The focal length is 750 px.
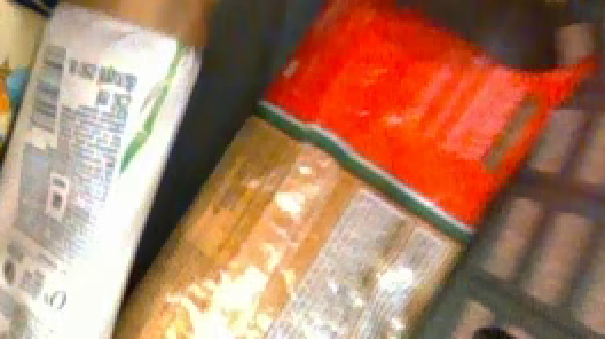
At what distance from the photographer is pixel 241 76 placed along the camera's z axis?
0.25 m

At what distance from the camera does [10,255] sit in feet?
0.71

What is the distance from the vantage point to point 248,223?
0.23 meters

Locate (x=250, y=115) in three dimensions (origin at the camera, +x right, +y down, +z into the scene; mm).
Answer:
(-18, -18, 247)

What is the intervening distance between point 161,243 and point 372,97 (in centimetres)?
8.9

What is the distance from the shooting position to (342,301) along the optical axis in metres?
0.23

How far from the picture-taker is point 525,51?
0.835 feet

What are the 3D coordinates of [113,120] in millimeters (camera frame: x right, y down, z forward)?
(-54, -14, 206)

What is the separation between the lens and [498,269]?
0.24 metres

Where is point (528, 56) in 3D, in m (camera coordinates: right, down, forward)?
(0.069, -0.037, 0.254)

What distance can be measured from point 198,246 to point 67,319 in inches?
1.81

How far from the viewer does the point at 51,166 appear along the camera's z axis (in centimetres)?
21.1

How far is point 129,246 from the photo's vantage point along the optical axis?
0.22 meters

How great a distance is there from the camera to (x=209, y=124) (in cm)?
25.5

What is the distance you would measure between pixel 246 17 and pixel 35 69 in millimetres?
74

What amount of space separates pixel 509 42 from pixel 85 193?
0.473ft

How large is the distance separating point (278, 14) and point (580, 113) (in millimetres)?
95
